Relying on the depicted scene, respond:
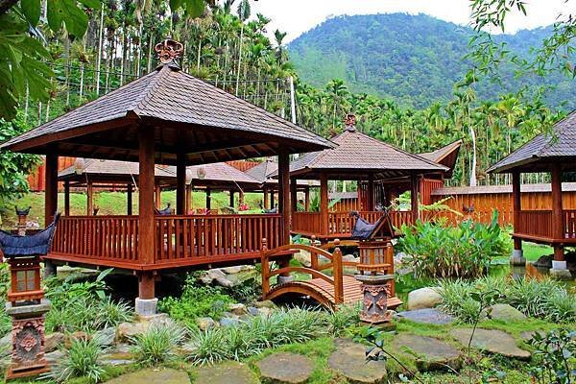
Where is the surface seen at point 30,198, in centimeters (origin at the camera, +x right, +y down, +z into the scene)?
(-1096, 27, 1966)

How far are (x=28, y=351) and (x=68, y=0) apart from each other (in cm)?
426

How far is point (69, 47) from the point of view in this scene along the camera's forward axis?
30.0 metres

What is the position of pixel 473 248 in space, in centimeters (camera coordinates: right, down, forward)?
(413, 125, 1027)

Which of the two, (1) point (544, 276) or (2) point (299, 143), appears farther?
(1) point (544, 276)

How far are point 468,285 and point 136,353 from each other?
5128 millimetres

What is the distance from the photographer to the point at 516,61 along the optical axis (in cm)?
280

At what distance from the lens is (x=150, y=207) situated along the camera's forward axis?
6660 mm

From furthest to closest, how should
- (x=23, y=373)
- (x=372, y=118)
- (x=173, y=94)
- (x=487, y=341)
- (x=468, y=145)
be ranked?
1. (x=372, y=118)
2. (x=468, y=145)
3. (x=173, y=94)
4. (x=487, y=341)
5. (x=23, y=373)

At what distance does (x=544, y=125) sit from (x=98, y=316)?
18.2 ft

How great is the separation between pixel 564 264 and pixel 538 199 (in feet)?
32.0

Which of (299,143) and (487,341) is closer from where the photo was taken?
(487,341)

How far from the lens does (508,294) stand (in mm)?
7152

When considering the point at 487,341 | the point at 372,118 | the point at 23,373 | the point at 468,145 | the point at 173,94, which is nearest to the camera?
the point at 23,373

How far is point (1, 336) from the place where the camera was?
5527mm

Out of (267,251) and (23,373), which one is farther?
(267,251)

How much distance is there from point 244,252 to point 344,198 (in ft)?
58.3

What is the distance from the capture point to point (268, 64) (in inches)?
1471

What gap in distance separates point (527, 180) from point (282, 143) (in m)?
40.4

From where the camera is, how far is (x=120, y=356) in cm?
500

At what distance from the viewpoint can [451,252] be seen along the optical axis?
1035 cm

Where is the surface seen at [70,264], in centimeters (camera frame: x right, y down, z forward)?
(-384, 128, 816)

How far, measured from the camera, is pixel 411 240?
1102 centimetres
